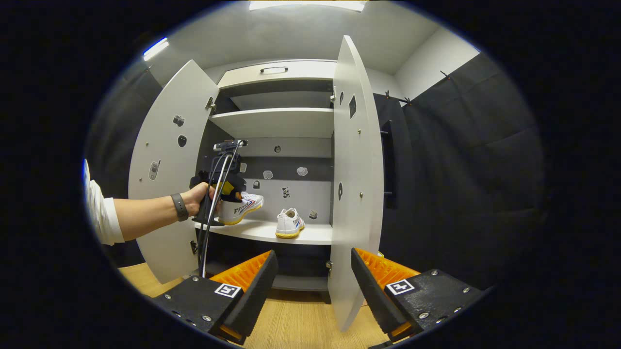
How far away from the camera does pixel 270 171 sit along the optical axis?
704mm

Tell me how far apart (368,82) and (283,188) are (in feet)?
1.971

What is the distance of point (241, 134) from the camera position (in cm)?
64.9

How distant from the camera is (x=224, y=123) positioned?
20.63 inches

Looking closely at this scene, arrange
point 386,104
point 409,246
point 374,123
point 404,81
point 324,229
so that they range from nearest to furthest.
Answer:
point 374,123
point 324,229
point 409,246
point 386,104
point 404,81

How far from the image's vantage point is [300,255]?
2.038 ft

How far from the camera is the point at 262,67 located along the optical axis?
47.0 centimetres

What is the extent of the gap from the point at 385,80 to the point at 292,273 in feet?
7.973

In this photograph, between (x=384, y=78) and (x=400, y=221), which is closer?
(x=400, y=221)

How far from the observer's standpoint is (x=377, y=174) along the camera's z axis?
161mm

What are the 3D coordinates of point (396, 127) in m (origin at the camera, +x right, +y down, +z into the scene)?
(0.586, -0.401, 0.909)

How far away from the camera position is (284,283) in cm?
38.1

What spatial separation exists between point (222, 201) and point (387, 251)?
922 mm

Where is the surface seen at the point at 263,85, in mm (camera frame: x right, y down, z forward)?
(-190, -417, 487)

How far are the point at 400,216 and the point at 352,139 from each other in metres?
0.806

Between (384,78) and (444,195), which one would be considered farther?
(384,78)

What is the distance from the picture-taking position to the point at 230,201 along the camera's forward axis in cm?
37.3

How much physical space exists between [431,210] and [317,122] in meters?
0.845

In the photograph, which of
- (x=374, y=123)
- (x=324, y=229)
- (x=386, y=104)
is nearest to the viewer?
(x=374, y=123)

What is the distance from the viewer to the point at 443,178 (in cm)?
65.6

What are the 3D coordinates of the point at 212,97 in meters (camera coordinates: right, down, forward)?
(-0.378, -0.349, 0.425)

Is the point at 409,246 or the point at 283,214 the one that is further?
the point at 409,246

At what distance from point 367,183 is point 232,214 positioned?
36.6 cm
